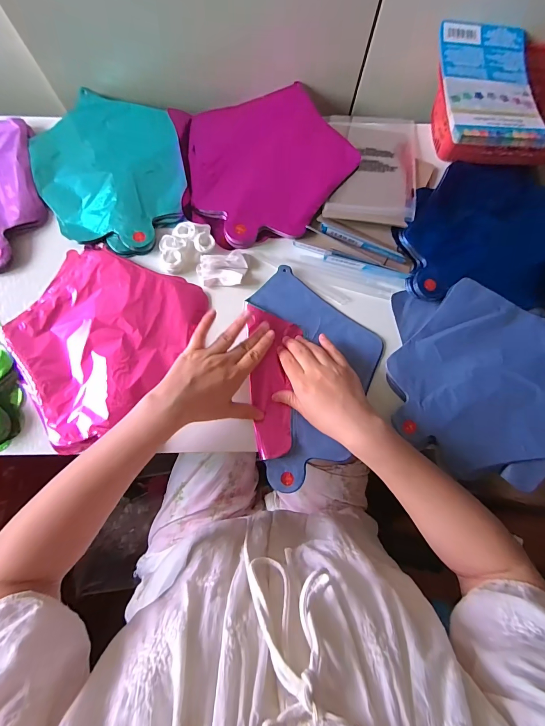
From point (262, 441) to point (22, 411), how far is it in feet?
0.97

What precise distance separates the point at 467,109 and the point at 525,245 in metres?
0.20

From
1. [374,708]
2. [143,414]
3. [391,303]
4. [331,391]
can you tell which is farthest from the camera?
[391,303]

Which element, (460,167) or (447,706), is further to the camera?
(460,167)

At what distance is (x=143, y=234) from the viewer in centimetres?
43.6

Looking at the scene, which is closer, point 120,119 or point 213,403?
point 213,403

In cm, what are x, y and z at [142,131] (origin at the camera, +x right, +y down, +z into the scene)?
(-19.3, -34.4, 48.7)

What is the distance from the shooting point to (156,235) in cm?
44.9

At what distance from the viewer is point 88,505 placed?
0.970 ft

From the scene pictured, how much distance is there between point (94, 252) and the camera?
0.44m

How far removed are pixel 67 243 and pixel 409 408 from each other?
49.9 centimetres

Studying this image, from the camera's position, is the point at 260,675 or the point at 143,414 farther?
the point at 143,414

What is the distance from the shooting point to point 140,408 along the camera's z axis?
326mm

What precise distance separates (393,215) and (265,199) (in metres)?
0.18

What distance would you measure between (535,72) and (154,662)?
848 millimetres

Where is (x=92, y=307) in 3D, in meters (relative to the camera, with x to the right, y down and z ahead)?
(-0.228, -0.071, 0.417)

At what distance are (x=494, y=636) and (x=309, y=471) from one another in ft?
0.91

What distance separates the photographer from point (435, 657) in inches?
8.60

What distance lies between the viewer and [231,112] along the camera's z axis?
1.637 ft

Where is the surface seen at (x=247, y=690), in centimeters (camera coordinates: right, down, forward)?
(-1.5, 19.3, 19.4)

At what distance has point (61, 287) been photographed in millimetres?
429

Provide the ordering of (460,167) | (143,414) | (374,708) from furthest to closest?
(460,167), (143,414), (374,708)

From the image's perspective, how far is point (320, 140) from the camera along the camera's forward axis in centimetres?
47.3
